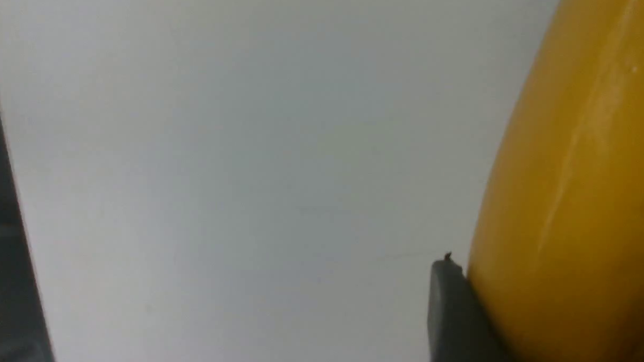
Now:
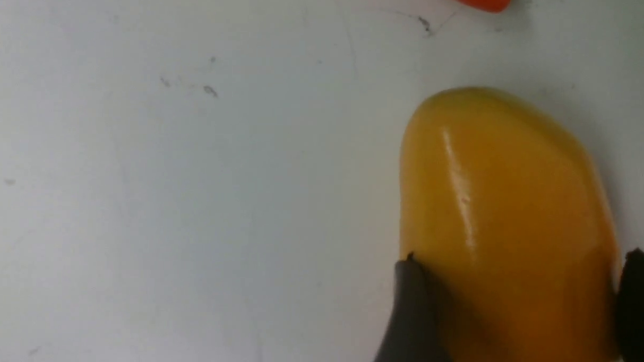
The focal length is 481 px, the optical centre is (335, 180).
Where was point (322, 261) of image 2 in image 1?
out of view
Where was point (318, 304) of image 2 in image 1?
out of view
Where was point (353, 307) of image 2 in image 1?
out of view
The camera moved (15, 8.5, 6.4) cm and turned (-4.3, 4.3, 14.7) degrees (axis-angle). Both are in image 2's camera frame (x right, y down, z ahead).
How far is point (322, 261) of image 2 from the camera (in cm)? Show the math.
Match in image 1: out of view, so can't triangulate
Estimated depth ≈ 16.3 cm
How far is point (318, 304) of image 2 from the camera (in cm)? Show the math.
Match in image 1: out of view, so can't triangulate
Estimated depth ≈ 16.5 cm
